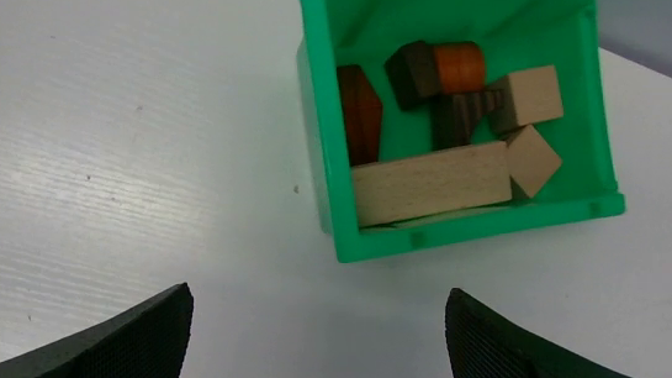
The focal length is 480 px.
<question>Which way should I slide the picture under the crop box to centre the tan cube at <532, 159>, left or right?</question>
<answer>left</answer>
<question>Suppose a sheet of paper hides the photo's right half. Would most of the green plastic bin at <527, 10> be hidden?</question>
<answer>yes</answer>
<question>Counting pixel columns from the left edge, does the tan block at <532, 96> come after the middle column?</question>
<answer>yes</answer>
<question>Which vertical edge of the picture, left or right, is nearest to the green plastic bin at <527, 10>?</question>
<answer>right</answer>
